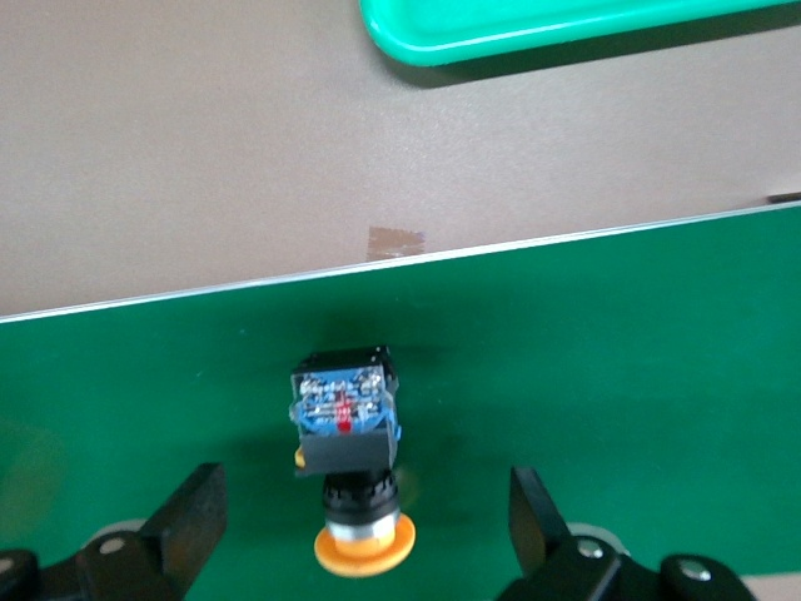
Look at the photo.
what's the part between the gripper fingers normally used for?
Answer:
It's pressed by hand to switch or signal a machine or circuit.
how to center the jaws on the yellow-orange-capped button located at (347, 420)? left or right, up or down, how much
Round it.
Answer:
Left: 1 cm; up: 2 cm.
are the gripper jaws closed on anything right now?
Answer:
No, the jaws are open and not holding anything.
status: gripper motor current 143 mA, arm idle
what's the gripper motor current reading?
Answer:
The gripper motor current is 143 mA.
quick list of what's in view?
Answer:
Push button switch, green board, green tray, tape, gripper fingers
